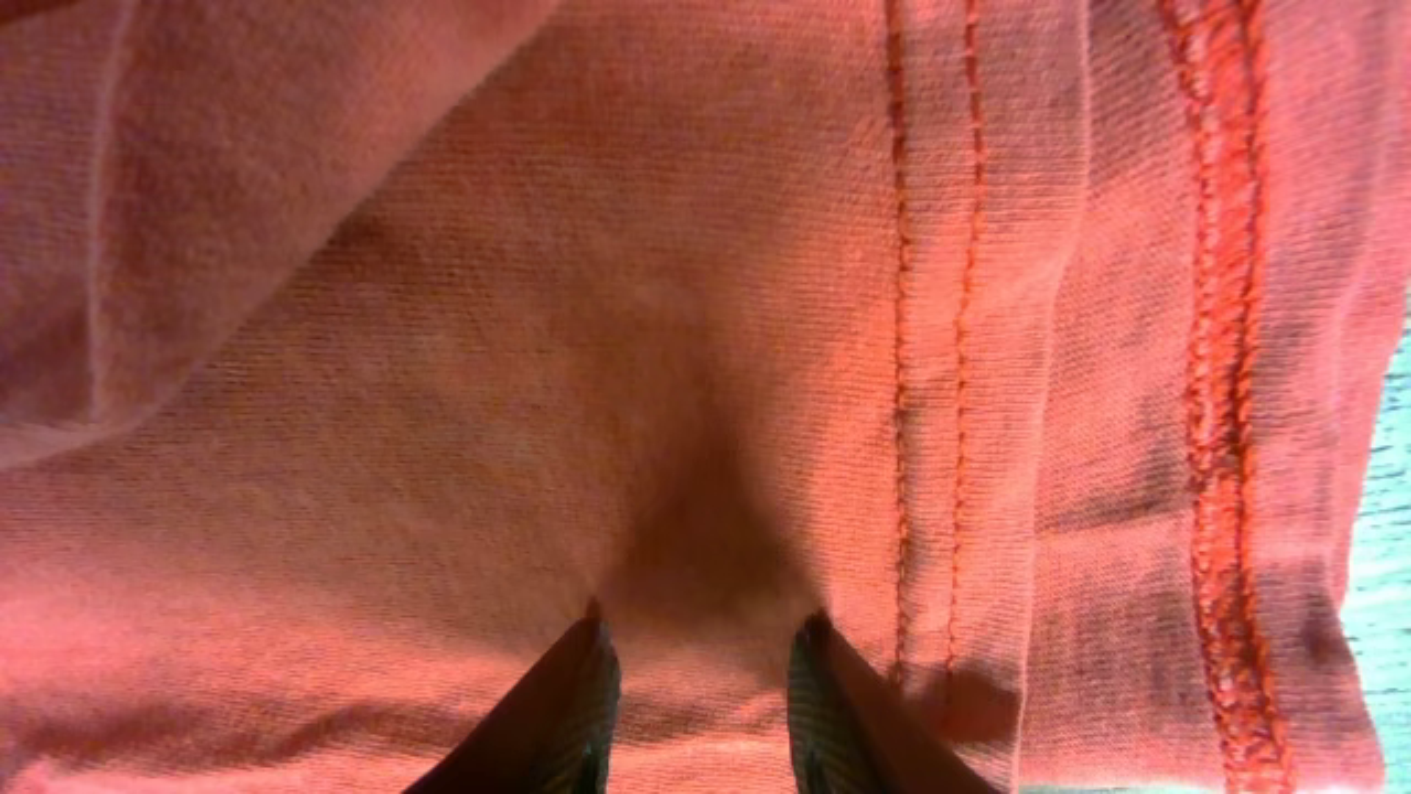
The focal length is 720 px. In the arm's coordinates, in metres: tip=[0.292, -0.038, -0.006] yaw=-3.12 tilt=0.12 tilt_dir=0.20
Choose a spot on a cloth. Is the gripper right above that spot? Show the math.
Cloth: at (722, 316)
Where the gripper would land: (697, 657)
Error right in the image ≈ 0.002 m
Error up in the image ≈ 0.045 m
Image right, in the arm's axes = (cos(yaw), sin(yaw)) = (cos(-3.12), sin(-3.12)) = (-1.000, -0.022)
Image up, in the arm's axes = (-sin(yaw), cos(yaw)) = (0.022, -1.000)
Move = error right × image right + error up × image up = 0.002 × (-1.000, -0.022) + 0.045 × (0.022, -1.000) = (-0.001, -0.045) m
Goal = tip + move = (0.292, -0.038) + (-0.001, -0.045) = (0.291, -0.083) m
Length of the move = √((-0.001)² + (-0.045)²) = 0.045 m
Lined up (within 0.02 m)? 0.045 ≥ 0.02, so no
